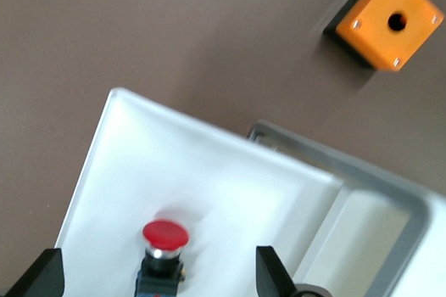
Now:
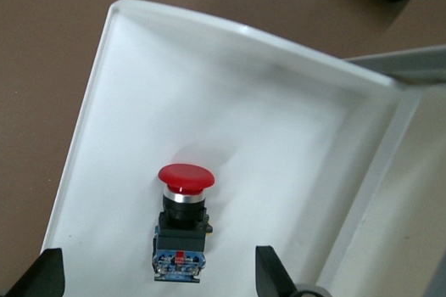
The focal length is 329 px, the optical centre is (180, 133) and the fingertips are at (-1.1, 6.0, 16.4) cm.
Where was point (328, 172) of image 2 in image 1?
[285, 233]
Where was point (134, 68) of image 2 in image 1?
[128, 140]
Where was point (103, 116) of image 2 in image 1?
[99, 178]
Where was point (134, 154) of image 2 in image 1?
[123, 210]
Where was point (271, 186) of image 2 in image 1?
[237, 241]
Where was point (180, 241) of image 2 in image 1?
[157, 287]
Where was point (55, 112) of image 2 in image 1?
[57, 148]
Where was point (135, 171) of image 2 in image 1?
[123, 223]
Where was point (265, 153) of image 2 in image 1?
[234, 214]
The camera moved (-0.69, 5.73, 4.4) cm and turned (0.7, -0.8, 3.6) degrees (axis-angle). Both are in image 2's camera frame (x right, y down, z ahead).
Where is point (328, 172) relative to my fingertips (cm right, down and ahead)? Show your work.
In image 1: (285, 233)
Lens distortion: small
Without the rotation = (285, 233) rotated by (-0.7, 0.8, -3.6) degrees = (297, 231)
Shift in y = 231 - 172 = 59 px
Pixels from centre = 231 - 133 = 98 px
Depth = (focal length × move down - pixels from centre × move ahead) / shift = (329 × 5.73 - 98 × 4.4) / 59 = (1885.17 - 431.2) / 59 = 1453.97 / 59 = 24.6 cm
Right of the camera = (x - centre x) × depth / focal length = (328 - 180) × 24.6 / 329 = 11.1 cm
Down from the camera = (y - centre y) × depth / focal length = (172 - 133) × 24.6 / 329 = 2.9 cm
Offset = (right, down, depth) - fingertips = (11.1, 2.9, 24.6) - (-1.1, 6.0, 16.4) = (12.2, -3.1, 8.2) cm
Is that point where the fingertips would close? no
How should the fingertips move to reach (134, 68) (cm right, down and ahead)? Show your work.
In image 1: (128, 140)
Lens distortion: small
Without the rotation = (128, 140) rotated by (-0.7, 0.8, -3.6) degrees = (133, 147)
Shift in y = 147 - 68 = 79 px
Pixels from centre = 147 - 133 = 14 px
Depth = (focal length × move down - pixels from centre × move ahead) / shift = (329 × 5.73 - 14 × 4.4) / 79 = (1885.17 - 61.6) / 79 = 1823.57 / 79 = 23.1 cm
Right of the camera = (x - centre x) × depth / focal length = (134 - 180) × 23.1 / 329 = -3.2 cm
Down from the camera = (y - centre y) × depth / focal length = (68 - 133) × 23.1 / 329 = -4.6 cm
Offset = (right, down, depth) - fingertips = (-3.2, -4.6, 23.1) - (-1.1, 6.0, 16.4) = (-2.1, -10.6, 6.7) cm
Is that point where the fingertips would close? no
